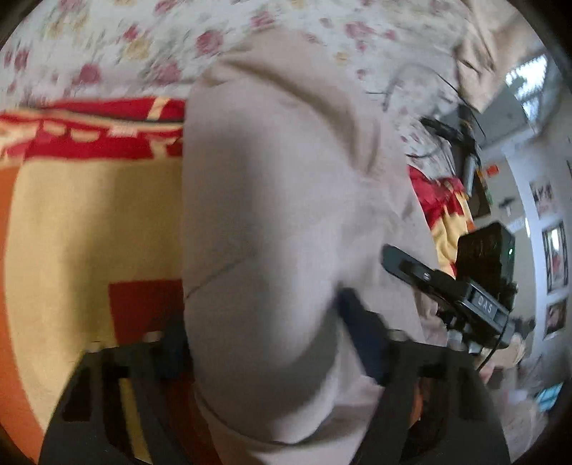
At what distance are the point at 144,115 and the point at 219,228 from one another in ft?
0.488

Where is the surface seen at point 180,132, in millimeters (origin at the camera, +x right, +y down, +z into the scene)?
(-84, -90, 169)

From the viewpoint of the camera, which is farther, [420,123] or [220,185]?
[420,123]

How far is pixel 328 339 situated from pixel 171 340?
0.069 metres

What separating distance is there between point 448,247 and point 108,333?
0.434m

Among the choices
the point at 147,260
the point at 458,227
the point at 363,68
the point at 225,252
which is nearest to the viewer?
the point at 225,252

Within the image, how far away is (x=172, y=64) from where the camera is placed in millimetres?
133

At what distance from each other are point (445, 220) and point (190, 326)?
1.297ft

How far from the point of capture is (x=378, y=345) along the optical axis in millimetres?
69

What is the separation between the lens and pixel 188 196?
10.2cm

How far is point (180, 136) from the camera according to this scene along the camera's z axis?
167 millimetres

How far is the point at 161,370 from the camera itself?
61 mm

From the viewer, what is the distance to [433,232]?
0.286 metres

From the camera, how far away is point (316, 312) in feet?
0.301

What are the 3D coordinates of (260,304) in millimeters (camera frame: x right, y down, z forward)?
(-5, 28, 82)

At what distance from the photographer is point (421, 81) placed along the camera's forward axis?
10.74 inches

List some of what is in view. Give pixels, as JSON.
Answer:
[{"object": "large pale beige garment", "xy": [271, 178]}, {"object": "floral sheet", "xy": [142, 43]}]

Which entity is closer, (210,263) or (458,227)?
(210,263)
